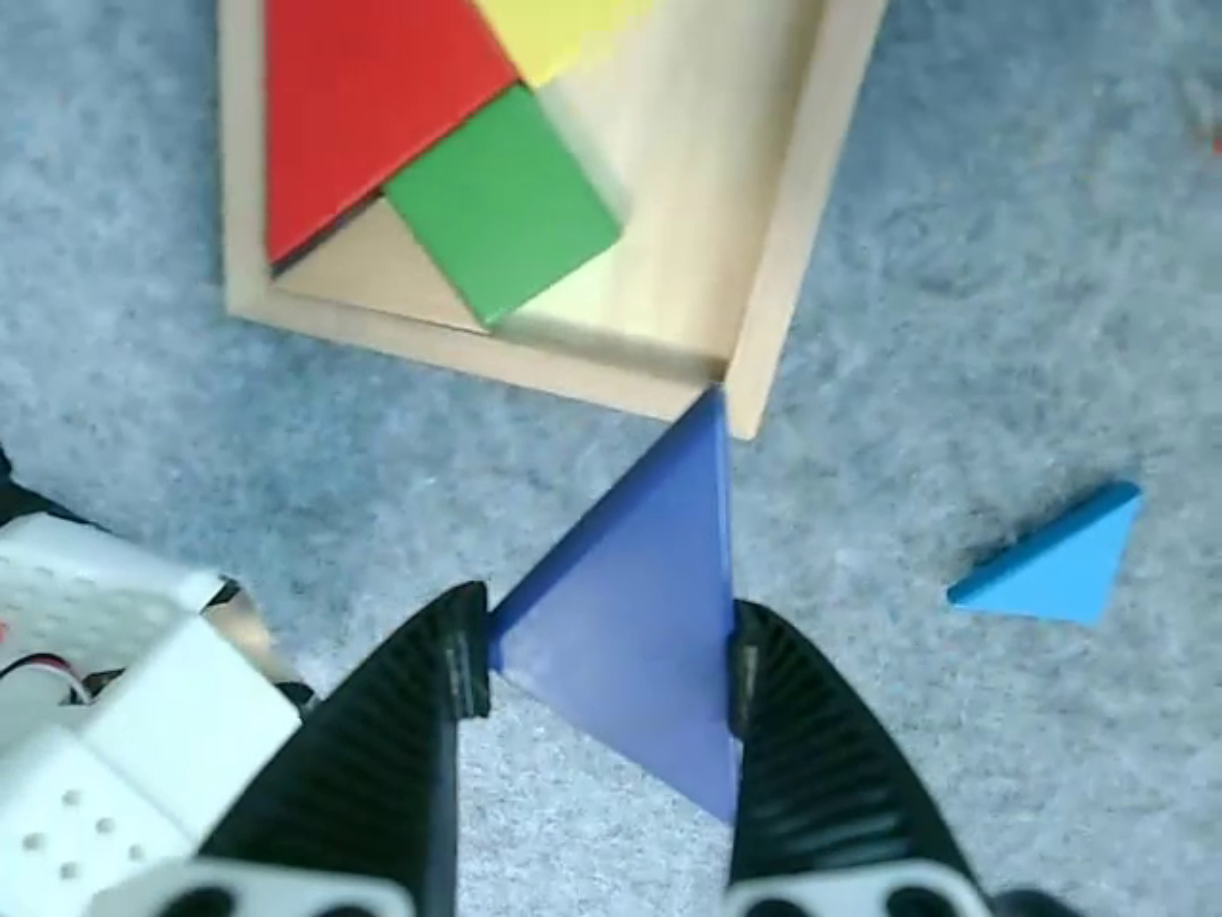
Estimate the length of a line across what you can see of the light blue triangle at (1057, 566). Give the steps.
Actual size ≈ 2.6 cm
Opposite edges: (1034, 529), (1091, 621)
Size in the image = √((1091 - 1034)² + (621 - 529)²) = 108 px
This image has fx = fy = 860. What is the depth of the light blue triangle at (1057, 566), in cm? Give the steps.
Distance = focal length · actual size / size in the image = 860 · 2.6 / 108 = 20.7 cm
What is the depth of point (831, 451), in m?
0.201
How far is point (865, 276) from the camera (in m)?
0.182
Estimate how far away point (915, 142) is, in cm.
17.0
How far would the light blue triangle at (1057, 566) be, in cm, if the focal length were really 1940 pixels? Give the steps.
Distance = focal length · actual size / size in the image = 1940 · 2.6 / 108 = 46.7 cm
